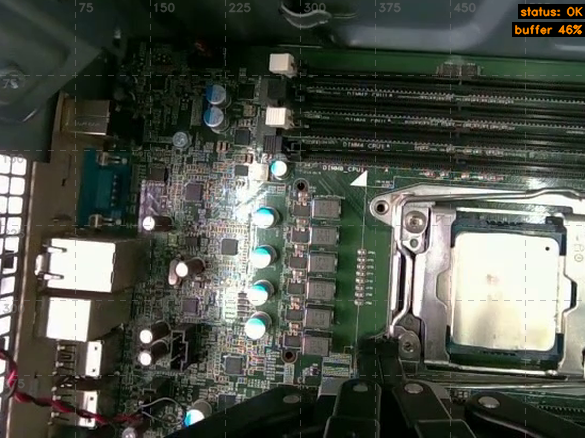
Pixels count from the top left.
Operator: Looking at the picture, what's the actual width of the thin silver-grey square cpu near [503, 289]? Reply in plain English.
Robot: About 1.5 inches across.
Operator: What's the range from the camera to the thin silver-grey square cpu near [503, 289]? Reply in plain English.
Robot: The thin silver-grey square cpu near [503, 289] sits about 6.0 inches away.
